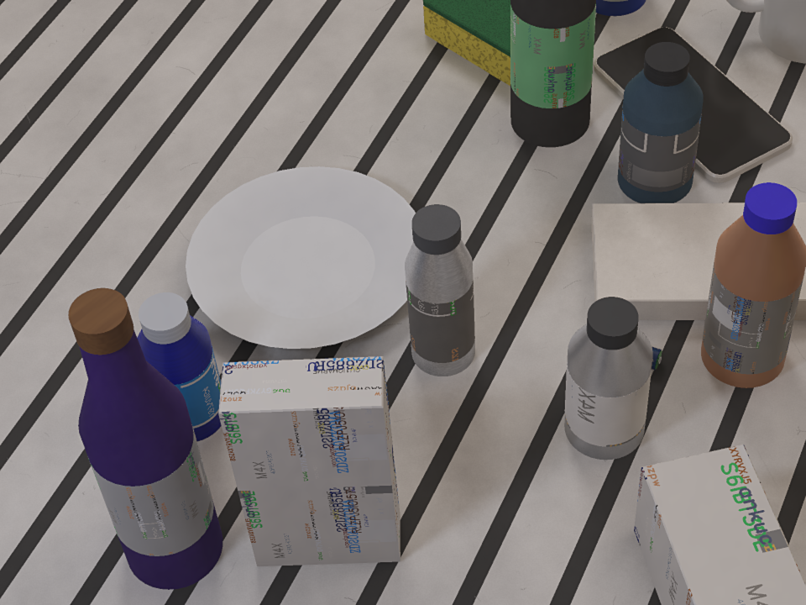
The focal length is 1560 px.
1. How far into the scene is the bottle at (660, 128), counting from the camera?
Maybe 106.2cm.
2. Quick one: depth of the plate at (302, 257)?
It's roughly 110.4cm from the lens.
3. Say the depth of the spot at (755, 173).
It's roughly 113.7cm from the lens.
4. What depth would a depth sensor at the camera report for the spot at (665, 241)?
About 107.1cm from the camera.
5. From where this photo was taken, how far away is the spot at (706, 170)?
Depth: 113.2cm.
